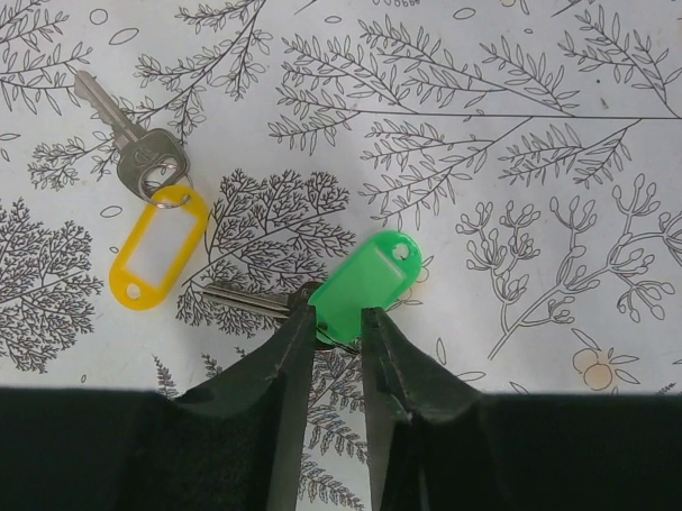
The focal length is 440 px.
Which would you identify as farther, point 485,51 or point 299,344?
point 485,51

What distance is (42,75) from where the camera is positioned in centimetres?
15.9

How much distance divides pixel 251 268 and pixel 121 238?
0.159 ft

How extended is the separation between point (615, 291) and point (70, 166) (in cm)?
20.5

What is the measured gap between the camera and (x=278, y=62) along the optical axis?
0.519 feet

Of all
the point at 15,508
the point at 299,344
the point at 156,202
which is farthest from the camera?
the point at 156,202

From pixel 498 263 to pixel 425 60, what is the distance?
0.078 metres

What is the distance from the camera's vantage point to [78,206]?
0.523 feet

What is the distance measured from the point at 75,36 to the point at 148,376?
12.6cm

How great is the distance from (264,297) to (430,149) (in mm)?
81

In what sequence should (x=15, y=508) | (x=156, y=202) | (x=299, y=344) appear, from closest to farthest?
1. (x=15, y=508)
2. (x=299, y=344)
3. (x=156, y=202)

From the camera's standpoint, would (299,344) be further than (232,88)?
No

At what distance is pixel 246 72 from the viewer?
0.519 feet

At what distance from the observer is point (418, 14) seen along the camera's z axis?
157mm

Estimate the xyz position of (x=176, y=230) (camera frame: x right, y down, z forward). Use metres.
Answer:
(-0.059, -0.009, 0.158)

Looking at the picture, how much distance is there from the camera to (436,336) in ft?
0.524

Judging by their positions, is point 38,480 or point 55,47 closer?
point 38,480

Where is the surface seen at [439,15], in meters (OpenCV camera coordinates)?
(0.036, -0.087, 0.157)

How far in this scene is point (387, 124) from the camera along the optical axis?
0.519 ft

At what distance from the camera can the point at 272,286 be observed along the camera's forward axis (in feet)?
0.524

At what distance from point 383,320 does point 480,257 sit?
0.052m

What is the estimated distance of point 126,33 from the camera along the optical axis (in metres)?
0.158

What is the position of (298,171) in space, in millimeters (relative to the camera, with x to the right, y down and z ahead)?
(-15, -30, 159)
